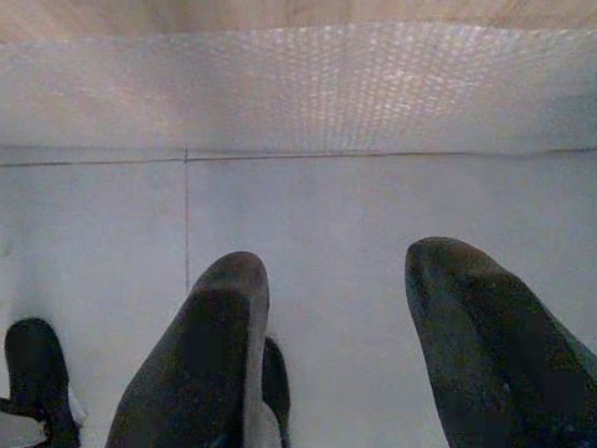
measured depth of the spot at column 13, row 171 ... 63.9 cm
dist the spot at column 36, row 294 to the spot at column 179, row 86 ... 38.1 cm
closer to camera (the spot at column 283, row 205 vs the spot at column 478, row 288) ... the spot at column 478, row 288
